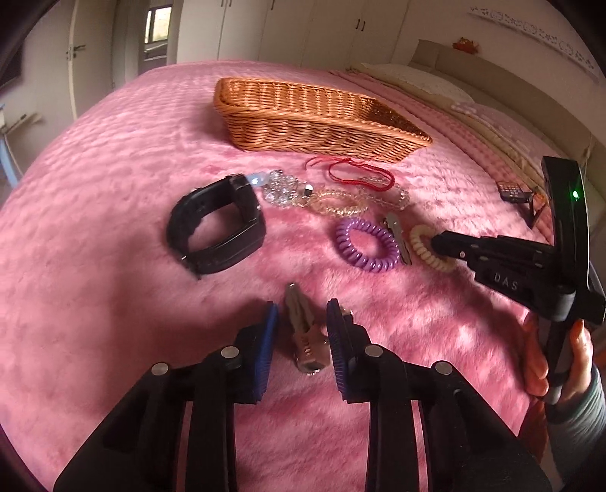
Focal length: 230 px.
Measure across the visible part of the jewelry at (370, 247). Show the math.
True size ≈ 5.2 cm
Opposite edges: (336, 232), (398, 260)
Apparent size = √((398 − 336)² + (260 − 232)²) = 68 px
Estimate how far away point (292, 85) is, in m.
0.32
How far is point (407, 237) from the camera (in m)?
0.20
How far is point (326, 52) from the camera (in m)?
1.59
